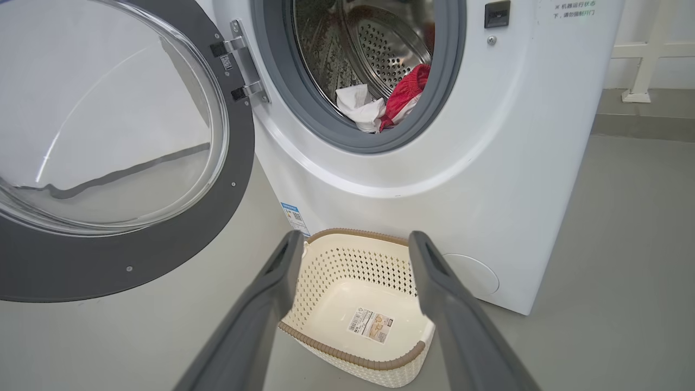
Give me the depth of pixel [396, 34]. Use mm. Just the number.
638
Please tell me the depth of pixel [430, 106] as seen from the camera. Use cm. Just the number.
33.9
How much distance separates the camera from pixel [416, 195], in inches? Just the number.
16.6
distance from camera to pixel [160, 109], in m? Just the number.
0.413
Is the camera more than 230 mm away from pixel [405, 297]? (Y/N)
Y
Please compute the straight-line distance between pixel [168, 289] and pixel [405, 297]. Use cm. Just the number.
67.7
